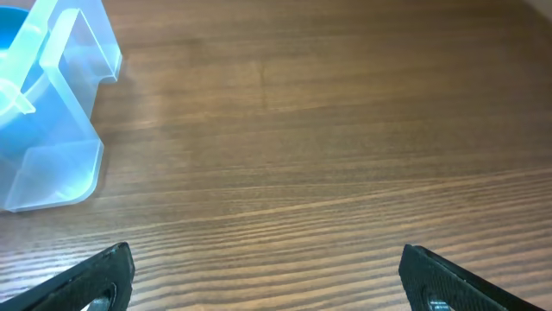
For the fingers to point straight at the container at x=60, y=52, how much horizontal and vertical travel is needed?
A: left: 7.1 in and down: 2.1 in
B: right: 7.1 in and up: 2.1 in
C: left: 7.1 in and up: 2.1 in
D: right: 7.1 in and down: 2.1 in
C
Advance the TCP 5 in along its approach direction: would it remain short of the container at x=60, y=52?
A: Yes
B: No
A
